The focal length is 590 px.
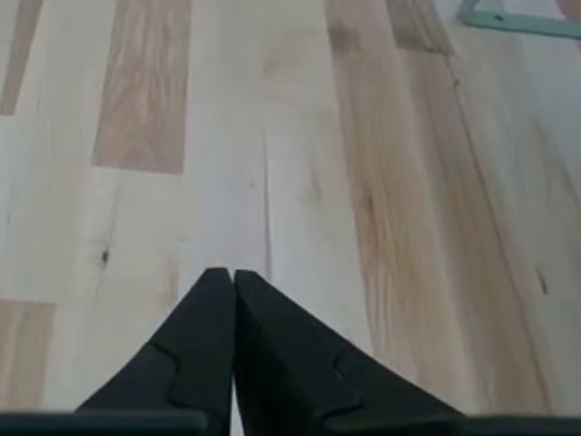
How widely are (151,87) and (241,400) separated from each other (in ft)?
0.820

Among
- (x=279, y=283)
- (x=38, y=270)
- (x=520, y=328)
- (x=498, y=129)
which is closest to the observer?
(x=38, y=270)

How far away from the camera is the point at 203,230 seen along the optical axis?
27.5 centimetres

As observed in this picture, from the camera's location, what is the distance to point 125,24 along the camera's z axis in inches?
13.03

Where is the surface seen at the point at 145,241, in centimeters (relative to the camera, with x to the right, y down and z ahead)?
(-6.7, 1.1, 26.3)

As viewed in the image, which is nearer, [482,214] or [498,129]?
[482,214]

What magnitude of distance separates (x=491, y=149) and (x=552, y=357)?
0.389ft

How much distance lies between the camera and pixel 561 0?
453mm

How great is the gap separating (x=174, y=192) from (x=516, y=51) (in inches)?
10.07

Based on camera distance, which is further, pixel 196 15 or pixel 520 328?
pixel 196 15

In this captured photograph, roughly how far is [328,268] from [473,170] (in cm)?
11.1

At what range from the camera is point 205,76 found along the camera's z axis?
0.326 meters

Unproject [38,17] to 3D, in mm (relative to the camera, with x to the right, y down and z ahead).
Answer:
(-145, -117, 315)

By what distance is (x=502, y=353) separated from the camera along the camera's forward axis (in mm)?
286

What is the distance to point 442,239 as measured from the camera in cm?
31.1

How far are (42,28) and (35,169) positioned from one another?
0.327ft

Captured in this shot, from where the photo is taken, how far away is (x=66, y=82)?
297mm

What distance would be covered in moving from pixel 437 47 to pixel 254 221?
18.7 centimetres

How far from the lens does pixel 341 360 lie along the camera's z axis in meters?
0.072

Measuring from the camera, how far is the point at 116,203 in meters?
0.269

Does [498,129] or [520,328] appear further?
[498,129]

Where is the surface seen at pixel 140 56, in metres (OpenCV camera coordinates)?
(-0.085, -0.092, 0.321)

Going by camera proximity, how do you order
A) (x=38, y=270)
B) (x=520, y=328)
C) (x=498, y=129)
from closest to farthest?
(x=38, y=270)
(x=520, y=328)
(x=498, y=129)
